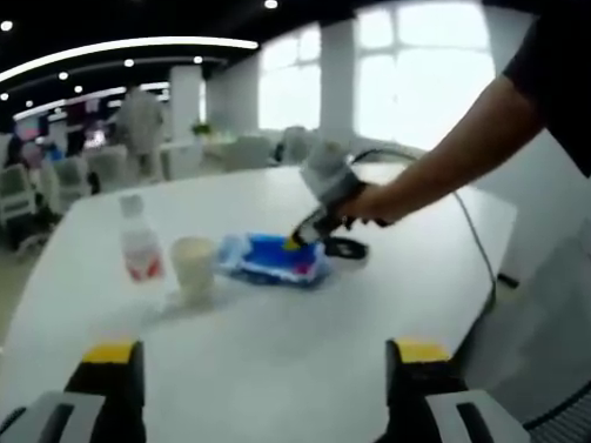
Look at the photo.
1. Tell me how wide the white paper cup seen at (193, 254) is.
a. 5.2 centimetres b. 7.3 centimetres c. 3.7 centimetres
a
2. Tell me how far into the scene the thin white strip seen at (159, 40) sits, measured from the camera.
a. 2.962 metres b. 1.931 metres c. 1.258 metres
a
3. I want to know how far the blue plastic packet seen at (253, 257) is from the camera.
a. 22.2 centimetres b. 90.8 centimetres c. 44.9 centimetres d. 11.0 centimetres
c
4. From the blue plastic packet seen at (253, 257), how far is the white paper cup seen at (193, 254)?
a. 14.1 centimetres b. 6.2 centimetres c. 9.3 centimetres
a
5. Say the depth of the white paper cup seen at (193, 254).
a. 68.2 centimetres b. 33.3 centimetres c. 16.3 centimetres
b
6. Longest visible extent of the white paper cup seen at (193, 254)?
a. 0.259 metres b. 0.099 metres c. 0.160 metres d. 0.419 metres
b
